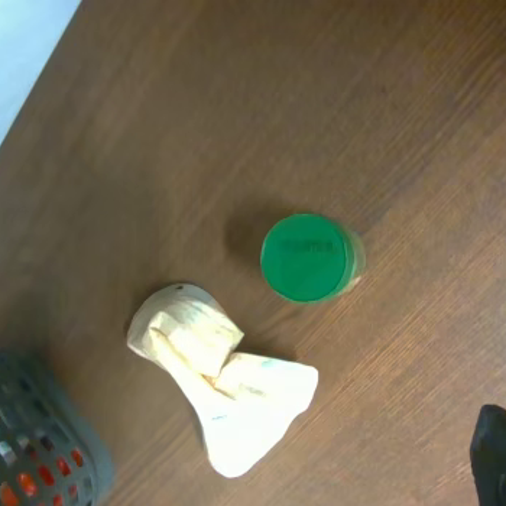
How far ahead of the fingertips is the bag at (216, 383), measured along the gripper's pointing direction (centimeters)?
25.0

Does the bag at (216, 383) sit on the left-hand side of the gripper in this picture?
yes

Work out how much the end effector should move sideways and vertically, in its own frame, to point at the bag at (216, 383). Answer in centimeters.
1.7 left; 19.4 down

